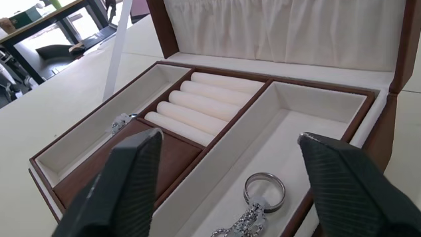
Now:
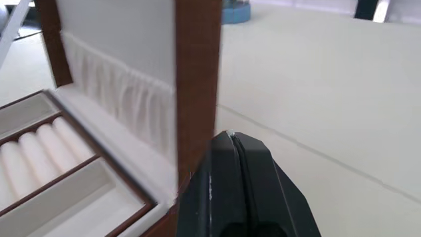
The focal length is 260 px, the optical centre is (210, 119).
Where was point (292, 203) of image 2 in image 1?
on the gripper
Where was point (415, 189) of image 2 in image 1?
out of view
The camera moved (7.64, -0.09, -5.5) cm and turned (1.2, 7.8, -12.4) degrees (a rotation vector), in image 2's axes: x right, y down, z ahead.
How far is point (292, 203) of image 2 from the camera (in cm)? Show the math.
Same point in image 1: it moves with the camera, so can't triangulate
Depth ≈ 6.4 cm
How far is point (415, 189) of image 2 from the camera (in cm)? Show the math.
Same point in image 1: out of view, so can't triangulate
Depth ≈ 20.2 cm
